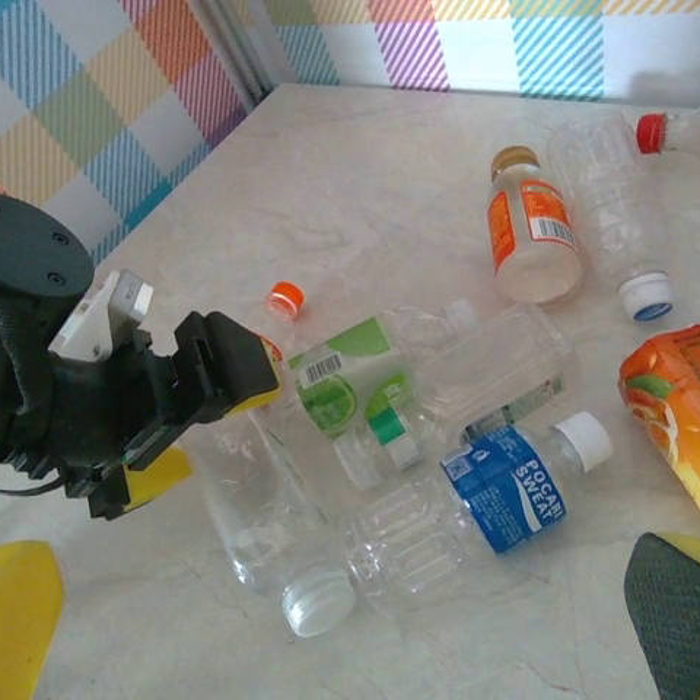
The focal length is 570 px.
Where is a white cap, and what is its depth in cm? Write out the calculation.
Position in the image: (320, 600)
Edge pixels: (289, 624), (346, 576)
Size in pixels = √((346 − 289)² + (624 − 576)²) = 75 px
Physical size ≈ 4.3 cm
Depth = focal length × physical size ÷ size in pixels = 570 × 4.3 ÷ 75 = 32.7 cm
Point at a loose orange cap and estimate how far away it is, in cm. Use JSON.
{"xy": [289, 301], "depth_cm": 50.8}
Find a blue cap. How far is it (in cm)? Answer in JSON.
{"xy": [610, 218], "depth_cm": 39.1}
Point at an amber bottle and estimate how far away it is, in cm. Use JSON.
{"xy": [534, 228], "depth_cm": 40.0}
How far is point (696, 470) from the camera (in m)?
0.287
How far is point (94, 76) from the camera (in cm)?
70.7
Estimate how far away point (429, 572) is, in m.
0.326
